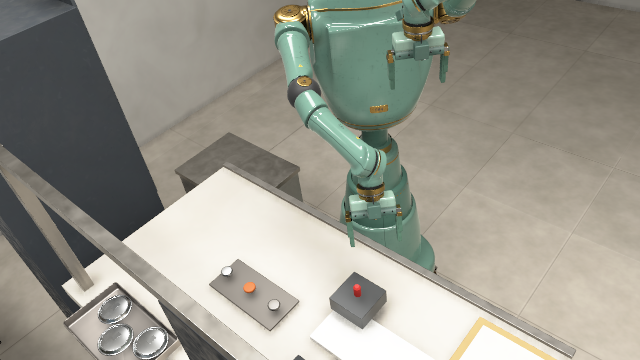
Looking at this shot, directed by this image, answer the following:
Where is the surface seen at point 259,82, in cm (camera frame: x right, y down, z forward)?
(-47.2, -76.1, 405.5)

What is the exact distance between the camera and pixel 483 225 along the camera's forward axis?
8.934 feet

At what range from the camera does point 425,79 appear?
168.4 centimetres

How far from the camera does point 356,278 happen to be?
1.421 metres

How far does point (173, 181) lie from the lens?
3.271 m

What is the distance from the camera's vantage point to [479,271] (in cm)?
251.0

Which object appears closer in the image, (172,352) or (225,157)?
(172,352)

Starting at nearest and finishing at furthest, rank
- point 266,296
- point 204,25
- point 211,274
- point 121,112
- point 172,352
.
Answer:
point 172,352 < point 266,296 < point 211,274 < point 121,112 < point 204,25

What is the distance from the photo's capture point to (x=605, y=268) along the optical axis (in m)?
2.445

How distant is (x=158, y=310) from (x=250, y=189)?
1.760ft

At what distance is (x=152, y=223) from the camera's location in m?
1.778

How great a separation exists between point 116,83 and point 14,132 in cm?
178.5

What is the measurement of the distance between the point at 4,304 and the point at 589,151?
3337 mm

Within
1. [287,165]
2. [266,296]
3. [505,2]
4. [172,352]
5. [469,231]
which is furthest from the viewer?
[505,2]

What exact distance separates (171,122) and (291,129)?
88.4 cm

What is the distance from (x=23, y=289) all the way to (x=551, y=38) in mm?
4001

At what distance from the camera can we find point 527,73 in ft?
12.263

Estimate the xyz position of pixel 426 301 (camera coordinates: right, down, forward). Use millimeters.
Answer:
(293, 334, 1429)

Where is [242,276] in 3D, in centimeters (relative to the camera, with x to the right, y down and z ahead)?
(-23.1, 28.8, 154.9)

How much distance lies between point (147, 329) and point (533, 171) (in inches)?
92.35

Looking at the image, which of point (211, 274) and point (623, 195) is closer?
point (211, 274)

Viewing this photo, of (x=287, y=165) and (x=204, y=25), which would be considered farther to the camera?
(x=204, y=25)

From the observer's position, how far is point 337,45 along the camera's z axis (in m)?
1.568
